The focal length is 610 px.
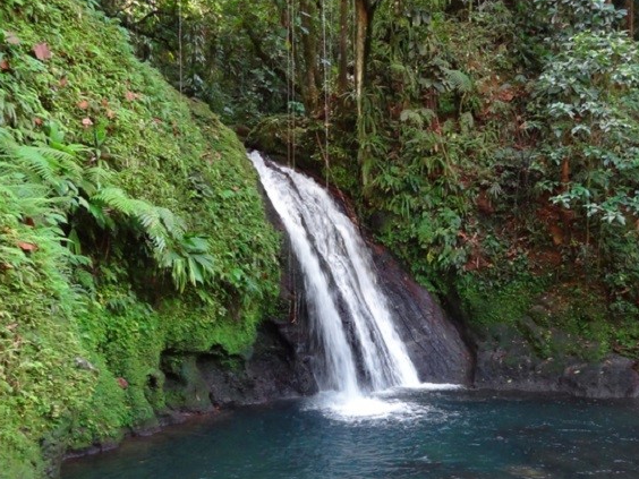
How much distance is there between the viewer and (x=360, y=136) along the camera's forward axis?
1278 cm

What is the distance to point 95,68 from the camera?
8.79 metres

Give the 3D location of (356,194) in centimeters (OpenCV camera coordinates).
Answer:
(79, -95, 1291)

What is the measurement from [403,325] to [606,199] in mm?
4483

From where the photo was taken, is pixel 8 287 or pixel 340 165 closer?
pixel 8 287

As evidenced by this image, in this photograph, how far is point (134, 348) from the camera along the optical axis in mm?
7802

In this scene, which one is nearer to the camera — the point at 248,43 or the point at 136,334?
the point at 136,334

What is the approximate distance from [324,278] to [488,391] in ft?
11.5

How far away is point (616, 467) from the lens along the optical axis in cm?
618

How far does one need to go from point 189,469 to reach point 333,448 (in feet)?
5.39

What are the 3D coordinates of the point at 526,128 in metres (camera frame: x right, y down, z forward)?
(4.44, -2.39, 12.79)

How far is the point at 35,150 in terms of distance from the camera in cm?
657

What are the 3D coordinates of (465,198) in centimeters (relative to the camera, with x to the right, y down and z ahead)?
(302, -85, 1243)

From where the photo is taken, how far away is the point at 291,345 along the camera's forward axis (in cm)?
1007

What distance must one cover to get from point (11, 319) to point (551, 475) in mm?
5138

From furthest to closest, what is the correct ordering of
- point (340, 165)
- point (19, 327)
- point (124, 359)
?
point (340, 165) → point (124, 359) → point (19, 327)

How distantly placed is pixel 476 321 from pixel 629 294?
295 centimetres

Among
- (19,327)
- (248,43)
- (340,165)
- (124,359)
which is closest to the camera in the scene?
(19,327)

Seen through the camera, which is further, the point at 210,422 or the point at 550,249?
the point at 550,249

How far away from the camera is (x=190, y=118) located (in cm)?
1087

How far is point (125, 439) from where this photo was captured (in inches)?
289

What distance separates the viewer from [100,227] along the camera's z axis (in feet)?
24.8

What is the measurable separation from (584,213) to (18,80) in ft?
31.6
